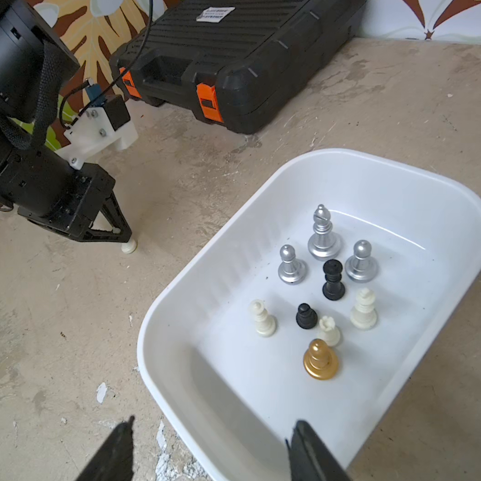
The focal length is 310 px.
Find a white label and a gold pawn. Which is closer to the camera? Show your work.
White label: pixel (212, 14), depth ≈ 51.6 cm
Gold pawn: pixel (319, 358), depth ≈ 22.7 cm
Comparison: 22.7 < 51.6
Closer to the camera: gold pawn
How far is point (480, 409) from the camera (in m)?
0.200
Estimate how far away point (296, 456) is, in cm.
8.8
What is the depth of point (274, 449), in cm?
22.3
